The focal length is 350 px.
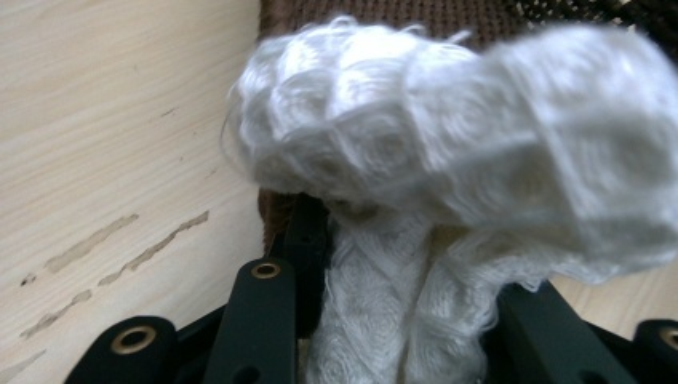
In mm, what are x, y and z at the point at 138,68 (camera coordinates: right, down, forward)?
(-144, -89, 248)

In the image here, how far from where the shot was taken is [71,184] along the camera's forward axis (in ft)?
0.630

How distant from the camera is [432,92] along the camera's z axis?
0.174 feet

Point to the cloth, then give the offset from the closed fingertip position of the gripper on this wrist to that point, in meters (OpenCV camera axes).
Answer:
(448,160), offset (0.007, -0.011, -0.058)

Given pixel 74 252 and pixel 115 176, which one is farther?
pixel 115 176

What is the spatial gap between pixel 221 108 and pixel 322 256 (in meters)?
0.195

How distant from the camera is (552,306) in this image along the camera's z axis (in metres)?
0.063

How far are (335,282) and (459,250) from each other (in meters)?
0.026

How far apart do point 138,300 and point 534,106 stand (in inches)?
7.11

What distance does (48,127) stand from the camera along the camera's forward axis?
21.0 centimetres

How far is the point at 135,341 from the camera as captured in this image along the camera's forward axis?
0.191ft

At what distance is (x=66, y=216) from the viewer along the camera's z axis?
0.182 m

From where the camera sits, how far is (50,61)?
0.240 metres

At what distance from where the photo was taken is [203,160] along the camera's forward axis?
0.213 meters

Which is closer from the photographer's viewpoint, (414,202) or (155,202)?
(414,202)

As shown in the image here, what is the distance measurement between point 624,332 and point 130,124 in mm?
315

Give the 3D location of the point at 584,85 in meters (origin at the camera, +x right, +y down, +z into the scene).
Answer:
(0.034, -0.015, 0.047)

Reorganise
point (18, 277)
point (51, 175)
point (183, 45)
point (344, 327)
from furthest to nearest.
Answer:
point (183, 45) > point (51, 175) > point (18, 277) > point (344, 327)
